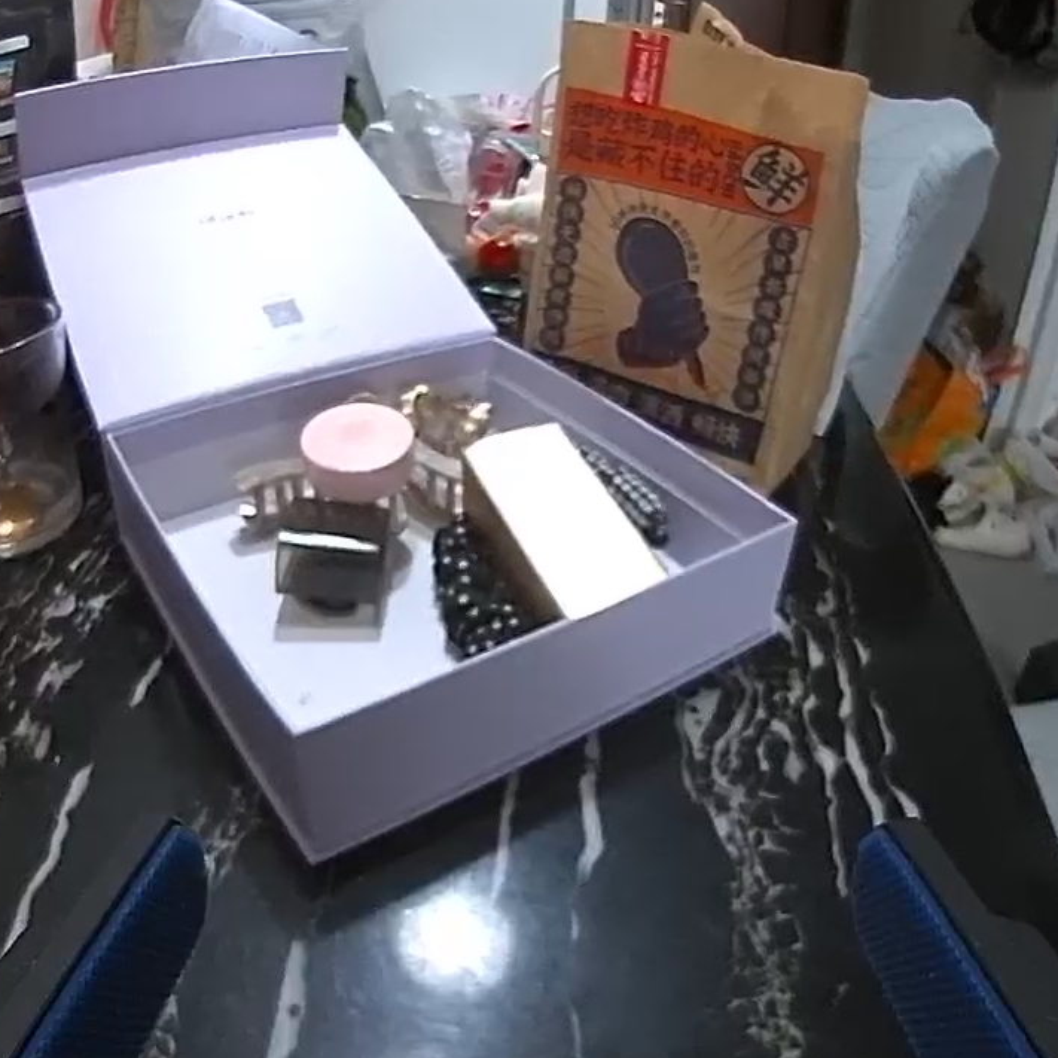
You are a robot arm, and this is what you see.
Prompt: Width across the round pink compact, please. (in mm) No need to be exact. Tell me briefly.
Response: About 49 millimeters.

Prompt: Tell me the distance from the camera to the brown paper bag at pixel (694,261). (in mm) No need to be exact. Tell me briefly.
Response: 435 millimeters from the camera.

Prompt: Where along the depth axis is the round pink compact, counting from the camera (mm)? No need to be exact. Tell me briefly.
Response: 389 millimeters.

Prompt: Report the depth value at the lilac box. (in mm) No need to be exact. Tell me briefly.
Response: About 466 millimeters.

